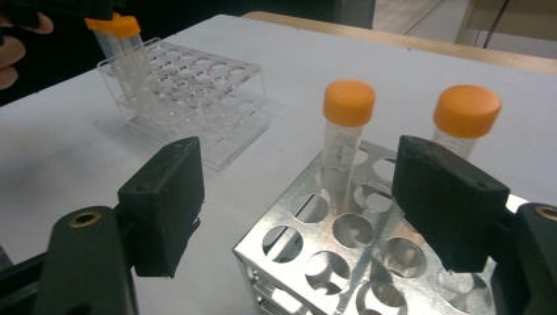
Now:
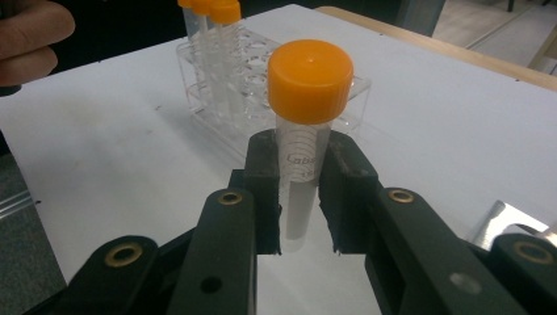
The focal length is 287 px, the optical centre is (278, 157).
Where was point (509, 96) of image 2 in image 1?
[401, 63]
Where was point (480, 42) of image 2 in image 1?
[417, 24]
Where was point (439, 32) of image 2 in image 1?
[379, 20]
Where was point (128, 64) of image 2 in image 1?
[65, 91]
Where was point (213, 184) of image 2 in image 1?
hidden
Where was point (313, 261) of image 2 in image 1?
[232, 217]
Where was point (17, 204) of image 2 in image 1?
out of view
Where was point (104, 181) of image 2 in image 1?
[49, 191]
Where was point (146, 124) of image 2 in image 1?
[86, 138]
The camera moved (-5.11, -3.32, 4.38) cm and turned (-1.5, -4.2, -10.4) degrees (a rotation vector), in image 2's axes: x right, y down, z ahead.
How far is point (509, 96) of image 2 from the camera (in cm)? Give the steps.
Match in image 1: (401, 63)
Lens distortion: small
Corrected for the turn = (401, 63) rotated by (1.5, 4.2, 10.4) degrees = (444, 78)
Parallax in x = 444 − 509 = -65 px
Pixels from centre = 444 − 278 = 166 px
Depth = (focal length × move right − pixels from centre × move ahead) / parallax = (287 × (-5.11) − 166 × 4.38) / (-65) = (-1466.57 − 727.08) / (-65) = -2193.65 / (-65) = 33.7 cm
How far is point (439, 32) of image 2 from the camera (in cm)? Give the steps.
Match in image 1: (379, 20)
Lens distortion: small
Corrected for the turn = (379, 20) rotated by (1.5, 4.2, 10.4) degrees = (430, 30)
Parallax in x = 430 − 439 = -9 px, too small to triangulate
Depth by eye ≈ 230.8 cm
